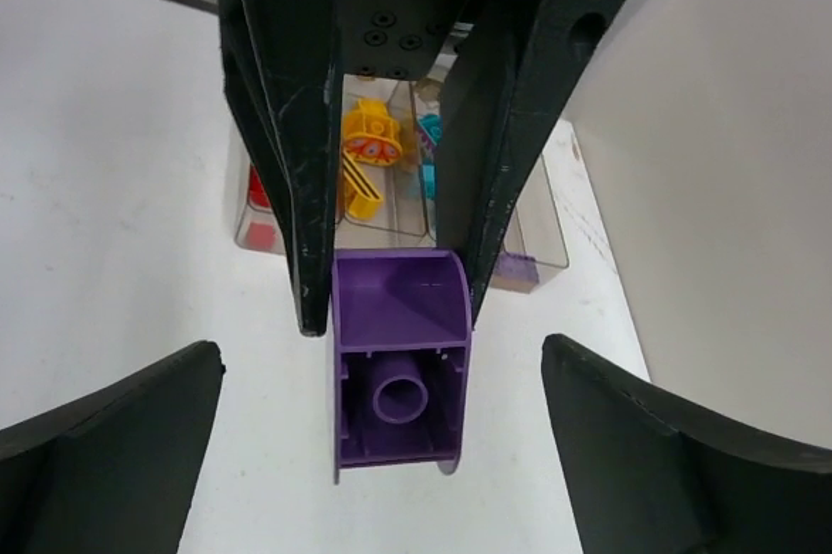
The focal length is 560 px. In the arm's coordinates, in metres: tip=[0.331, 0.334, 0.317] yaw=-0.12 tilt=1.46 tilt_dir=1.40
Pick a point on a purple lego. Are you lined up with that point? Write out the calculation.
Purple lego: at (399, 301)
Where the gripper would land if lowered straight down: (380, 350)
Error right in the image: about 0.001 m
Error up in the image: about 0.010 m
Image right, in the arm's axes = (cos(yaw), sin(yaw)) = (cos(-0.12), sin(-0.12)) = (0.993, -0.120)
Image up, in the arm's axes = (-sin(yaw), cos(yaw)) = (0.120, 0.993)
Move = error right * image right + error up * image up = 0.001 * (0.993, -0.120) + 0.010 * (0.120, 0.993) = (0.002, 0.010) m
Target = tip + move = (0.331, 0.334) + (0.002, 0.010) = (0.333, 0.344) m
Length of the move = sqrt(0.002^2 + 0.010^2) = 0.010 m
Lined up (within 0.02 m)? 0.010 < 0.02, so yes
